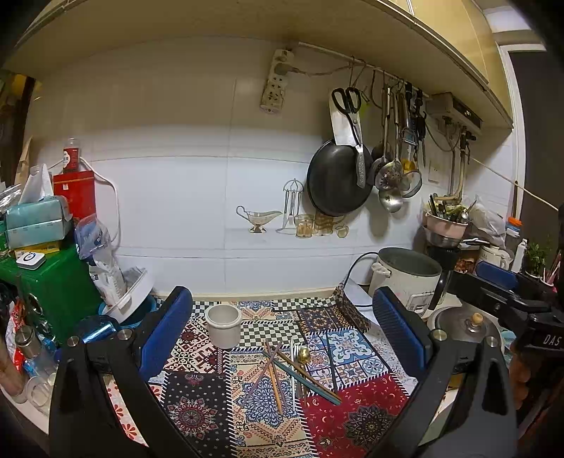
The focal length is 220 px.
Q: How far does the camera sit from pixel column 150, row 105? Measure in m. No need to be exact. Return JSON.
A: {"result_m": 0.45}
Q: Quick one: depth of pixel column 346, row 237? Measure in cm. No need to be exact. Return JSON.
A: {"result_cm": 73}
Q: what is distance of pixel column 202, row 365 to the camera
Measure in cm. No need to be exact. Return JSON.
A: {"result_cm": 42}
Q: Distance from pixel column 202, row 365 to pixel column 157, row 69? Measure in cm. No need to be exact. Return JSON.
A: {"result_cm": 80}
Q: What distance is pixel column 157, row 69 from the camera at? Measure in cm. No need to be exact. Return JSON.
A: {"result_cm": 42}
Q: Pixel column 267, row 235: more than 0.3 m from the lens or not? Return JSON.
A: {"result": true}
